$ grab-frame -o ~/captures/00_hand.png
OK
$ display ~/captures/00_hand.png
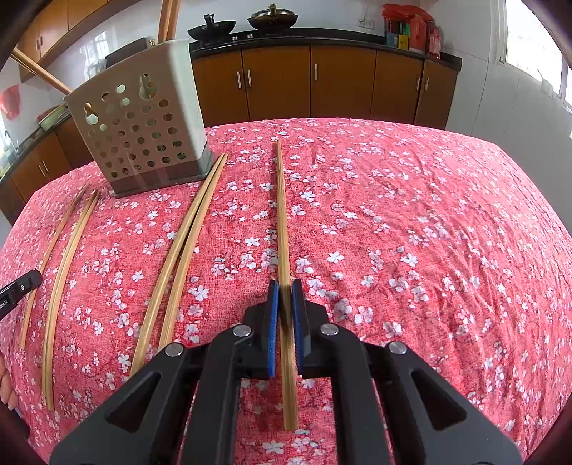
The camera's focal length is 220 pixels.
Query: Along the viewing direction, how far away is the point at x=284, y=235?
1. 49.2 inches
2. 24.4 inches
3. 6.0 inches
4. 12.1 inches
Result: 3
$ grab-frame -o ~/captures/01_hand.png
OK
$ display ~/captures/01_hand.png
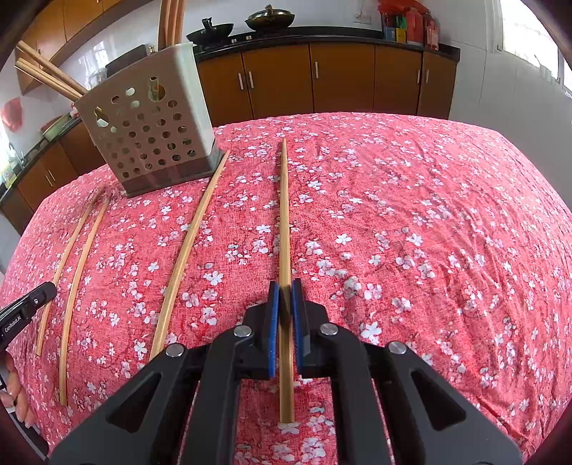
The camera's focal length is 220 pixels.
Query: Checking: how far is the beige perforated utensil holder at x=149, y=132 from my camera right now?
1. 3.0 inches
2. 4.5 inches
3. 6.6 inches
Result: 3
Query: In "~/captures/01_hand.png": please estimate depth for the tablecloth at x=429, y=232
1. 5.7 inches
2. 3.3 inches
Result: 1
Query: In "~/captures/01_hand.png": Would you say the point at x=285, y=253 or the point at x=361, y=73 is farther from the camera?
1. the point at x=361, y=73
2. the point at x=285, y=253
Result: 1
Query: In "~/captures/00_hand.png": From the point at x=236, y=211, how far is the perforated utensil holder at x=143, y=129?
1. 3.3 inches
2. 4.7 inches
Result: 2
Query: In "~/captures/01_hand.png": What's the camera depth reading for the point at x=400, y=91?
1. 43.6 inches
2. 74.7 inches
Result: 1
